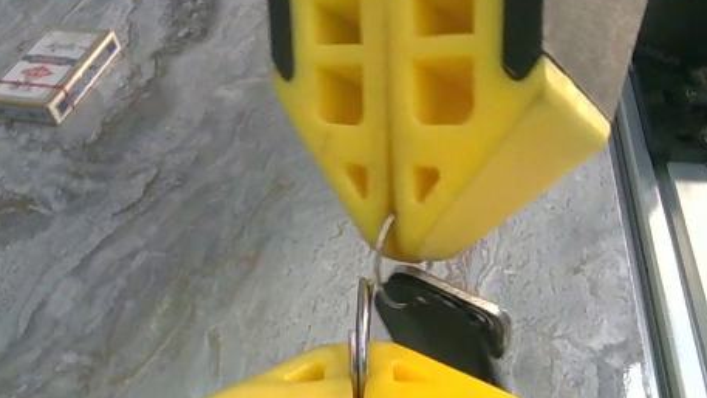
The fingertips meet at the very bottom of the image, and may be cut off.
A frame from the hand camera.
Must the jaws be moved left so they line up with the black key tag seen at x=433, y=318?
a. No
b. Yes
a
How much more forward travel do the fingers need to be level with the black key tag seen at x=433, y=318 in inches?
0.5 inches
